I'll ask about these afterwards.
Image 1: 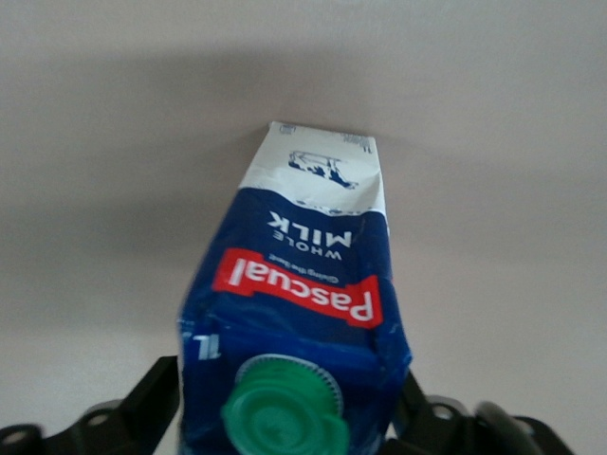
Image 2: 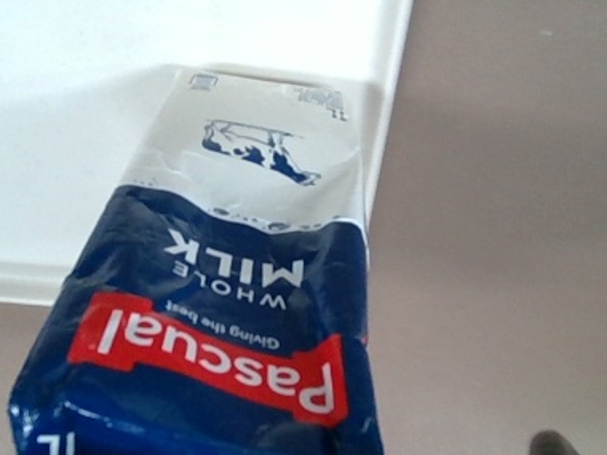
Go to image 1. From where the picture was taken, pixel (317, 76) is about 24.6 cm away.
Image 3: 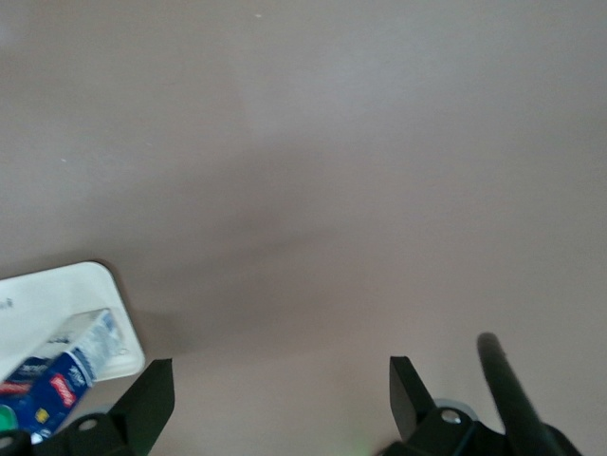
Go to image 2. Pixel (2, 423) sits 39.9 cm from the camera.
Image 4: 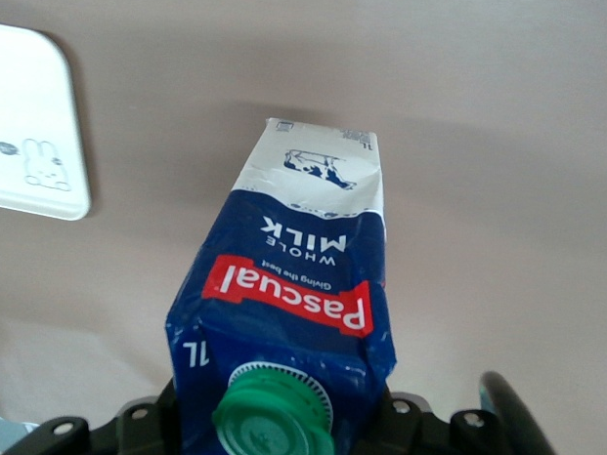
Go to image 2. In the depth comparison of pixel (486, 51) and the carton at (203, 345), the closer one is the carton at (203, 345).
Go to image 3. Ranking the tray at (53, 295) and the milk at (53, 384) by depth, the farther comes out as the tray.
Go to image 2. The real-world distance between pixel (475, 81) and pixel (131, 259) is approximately 20.4 cm.
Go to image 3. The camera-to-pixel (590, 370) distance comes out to 65.3 cm.
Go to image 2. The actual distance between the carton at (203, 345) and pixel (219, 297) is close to 1.8 cm.
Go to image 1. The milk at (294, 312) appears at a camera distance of 11.5 cm.
